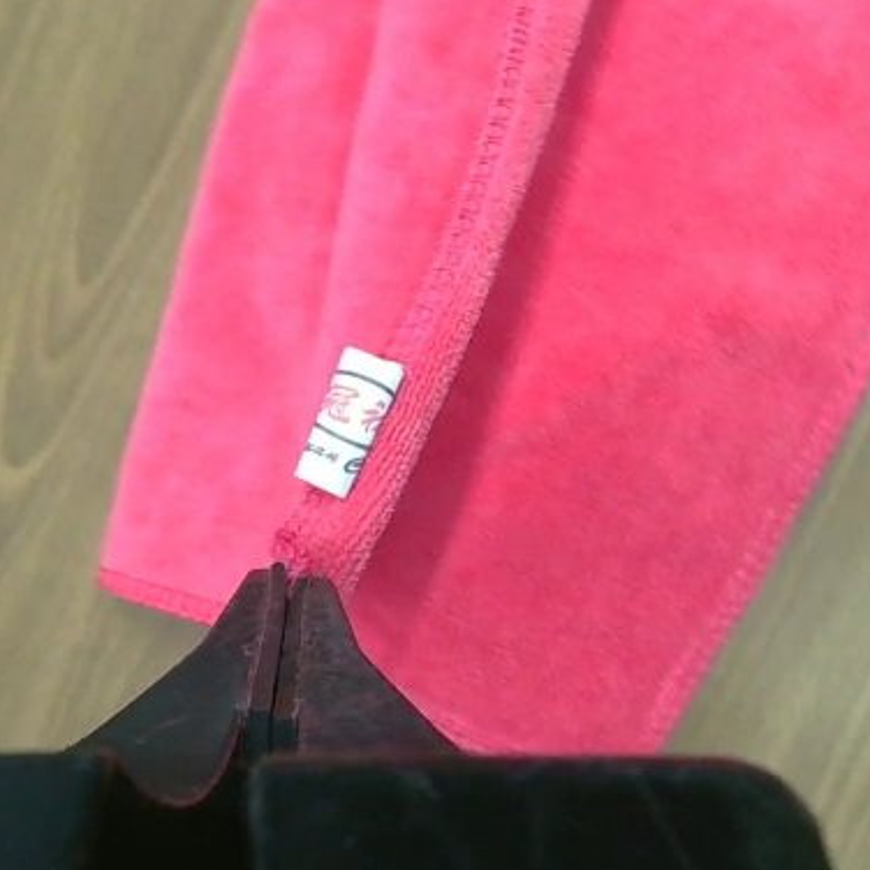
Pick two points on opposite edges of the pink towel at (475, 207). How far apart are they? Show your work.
True span ≈ 17.2 cm
Endpoints: (228, 99), (868, 380)
Apparent span = √((868 − 228)² + (380 − 99)²) = 699 px
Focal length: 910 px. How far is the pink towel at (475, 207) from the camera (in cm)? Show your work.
Depth = focal length × true span / apparent span = 910 × 17.2 / 699 = 22.4 cm
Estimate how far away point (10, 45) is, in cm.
26.1
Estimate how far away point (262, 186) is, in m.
0.237
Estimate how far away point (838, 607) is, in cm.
20.6
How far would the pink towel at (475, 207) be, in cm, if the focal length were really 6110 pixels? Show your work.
Depth = focal length × true span / apparent span = 6110 × 17.2 / 699 = 150.3 cm
